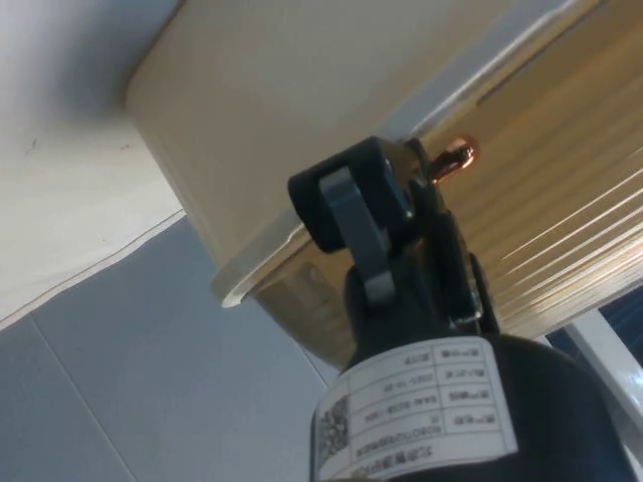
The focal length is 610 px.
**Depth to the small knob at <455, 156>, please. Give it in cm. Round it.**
Maybe 26 cm.

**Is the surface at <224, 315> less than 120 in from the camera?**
yes

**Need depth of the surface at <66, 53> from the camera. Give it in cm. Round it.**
Maybe 30 cm.

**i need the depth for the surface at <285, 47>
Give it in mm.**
It's roughly 283 mm from the lens.

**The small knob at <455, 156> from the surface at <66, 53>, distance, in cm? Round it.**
It's about 19 cm.

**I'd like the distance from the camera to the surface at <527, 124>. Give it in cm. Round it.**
About 25 cm.

